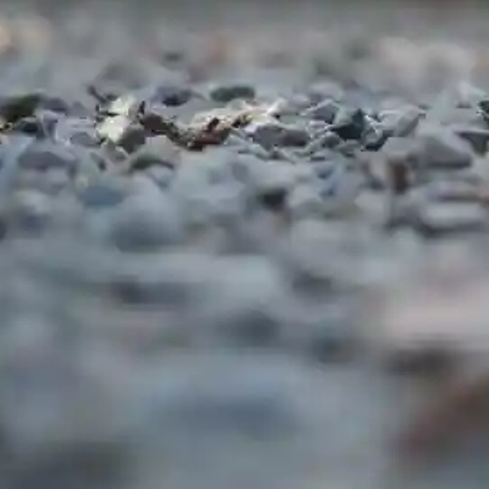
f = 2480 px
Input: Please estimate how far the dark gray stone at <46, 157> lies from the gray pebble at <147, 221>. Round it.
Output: 10cm or so.
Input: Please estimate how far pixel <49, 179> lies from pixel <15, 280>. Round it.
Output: 14cm or so.
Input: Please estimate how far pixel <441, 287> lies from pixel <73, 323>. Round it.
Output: 10cm or so.
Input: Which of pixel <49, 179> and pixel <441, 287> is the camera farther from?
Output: Pixel <49, 179> is deeper.
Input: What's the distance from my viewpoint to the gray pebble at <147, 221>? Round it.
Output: Approximately 70cm.
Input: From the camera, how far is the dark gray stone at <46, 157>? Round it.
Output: I'd estimate 79cm.
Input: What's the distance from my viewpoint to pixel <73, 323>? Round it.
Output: Roughly 61cm from the viewpoint.
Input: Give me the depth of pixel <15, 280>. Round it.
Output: Close to 64cm.
